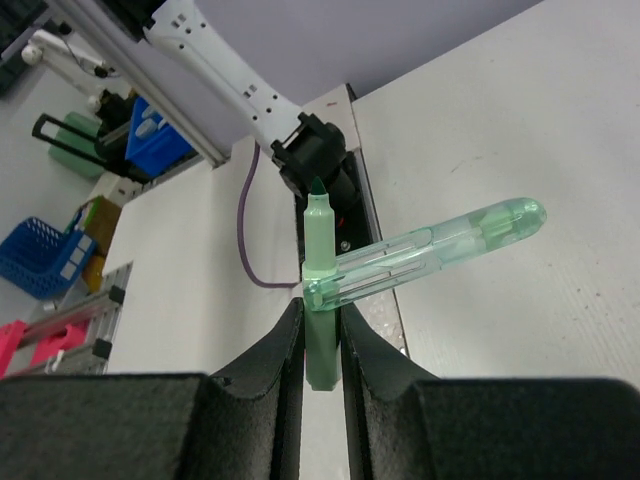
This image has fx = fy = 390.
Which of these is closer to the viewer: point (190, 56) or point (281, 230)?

Point (190, 56) is in front.

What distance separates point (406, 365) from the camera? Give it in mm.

About 86 mm.

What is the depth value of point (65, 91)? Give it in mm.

The camera is 2689 mm from point (65, 91).

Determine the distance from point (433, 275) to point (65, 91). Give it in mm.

The distance is about 3159 mm.

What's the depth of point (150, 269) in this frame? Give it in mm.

742 mm from the camera.

